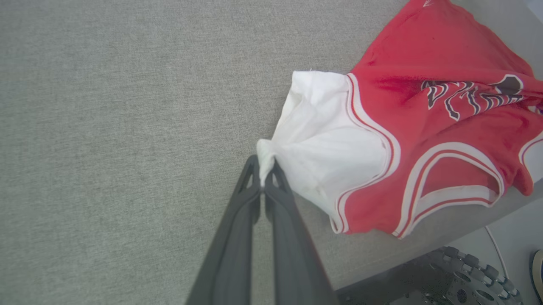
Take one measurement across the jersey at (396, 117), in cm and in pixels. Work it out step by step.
Physical span: about 19.3 cm
Edge pixels: (371, 43), (429, 214)
Span in pixels = sqrt((429 - 371)^2 + (214 - 43)^2) = 181 px
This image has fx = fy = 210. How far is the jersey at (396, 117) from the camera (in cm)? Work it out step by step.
Distance = focal length * physical span / span in pixels = 210 * 19.3 / 181 = 22.4 cm
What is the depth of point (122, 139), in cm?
16.2
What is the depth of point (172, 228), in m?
0.156
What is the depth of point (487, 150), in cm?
22.3
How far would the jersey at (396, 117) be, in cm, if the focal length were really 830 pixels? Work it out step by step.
Distance = focal length * physical span / span in pixels = 830 * 19.3 / 181 = 88.5 cm
